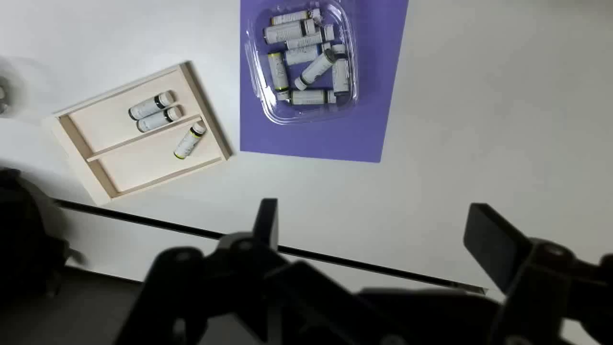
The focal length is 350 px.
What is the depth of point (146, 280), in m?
0.10
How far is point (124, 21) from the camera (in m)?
0.57
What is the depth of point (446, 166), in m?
0.65
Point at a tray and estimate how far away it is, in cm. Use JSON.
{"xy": [139, 166], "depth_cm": 66.9}
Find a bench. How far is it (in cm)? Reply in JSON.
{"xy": [455, 144], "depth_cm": 62.6}
